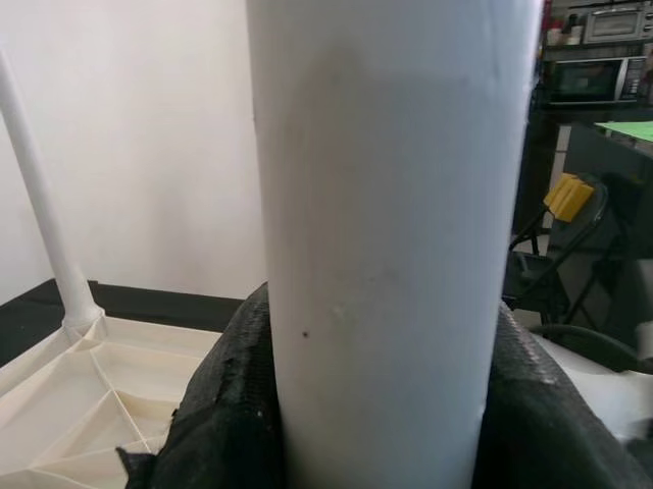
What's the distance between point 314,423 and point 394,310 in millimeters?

21 millimetres or so.

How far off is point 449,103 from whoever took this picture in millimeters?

Around 53 millimetres.

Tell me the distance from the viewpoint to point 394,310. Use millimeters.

I'd say 53 millimetres.

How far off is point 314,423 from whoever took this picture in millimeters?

58 millimetres from the camera.

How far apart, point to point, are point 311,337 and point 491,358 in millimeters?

Estimated: 27 millimetres.

